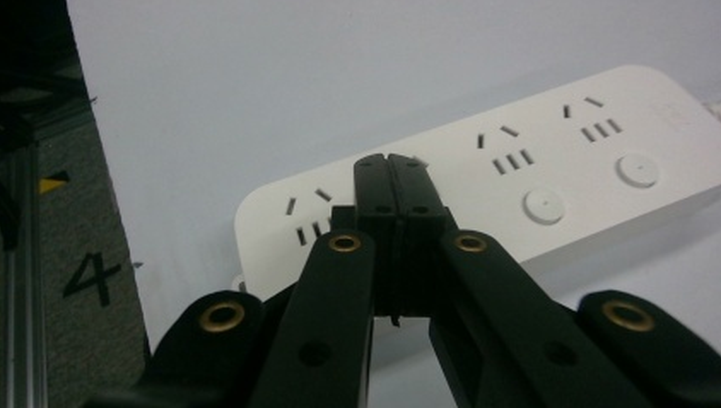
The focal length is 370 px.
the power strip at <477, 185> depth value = 149 mm
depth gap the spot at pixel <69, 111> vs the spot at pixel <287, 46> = 1214 mm
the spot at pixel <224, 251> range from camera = 181 mm
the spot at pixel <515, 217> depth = 141 mm
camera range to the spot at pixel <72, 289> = 1103 mm
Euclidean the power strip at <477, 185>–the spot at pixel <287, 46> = 173 mm
